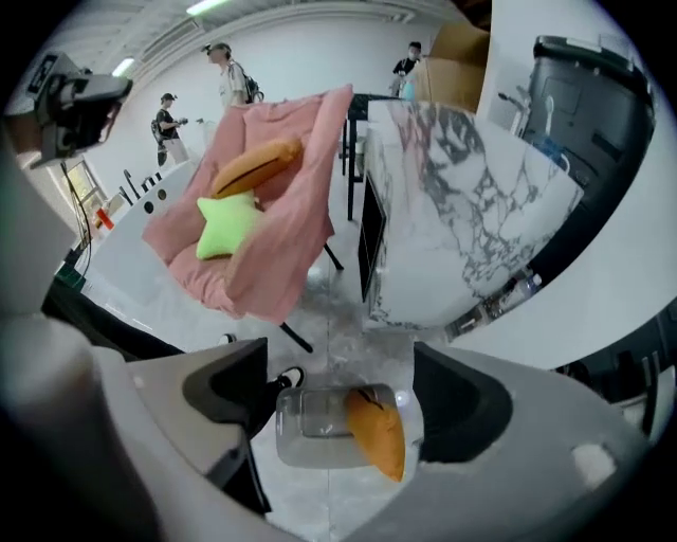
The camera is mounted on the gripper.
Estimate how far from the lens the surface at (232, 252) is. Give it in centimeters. That's 50 cm.
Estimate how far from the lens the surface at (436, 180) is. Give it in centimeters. That's 17 cm.
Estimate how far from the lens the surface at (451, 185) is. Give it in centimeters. That's 17 cm.
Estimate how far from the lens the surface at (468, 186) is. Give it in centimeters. That's 17 cm.
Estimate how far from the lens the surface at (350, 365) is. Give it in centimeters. That's 65 cm.
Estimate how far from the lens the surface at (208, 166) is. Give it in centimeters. That's 51 cm.
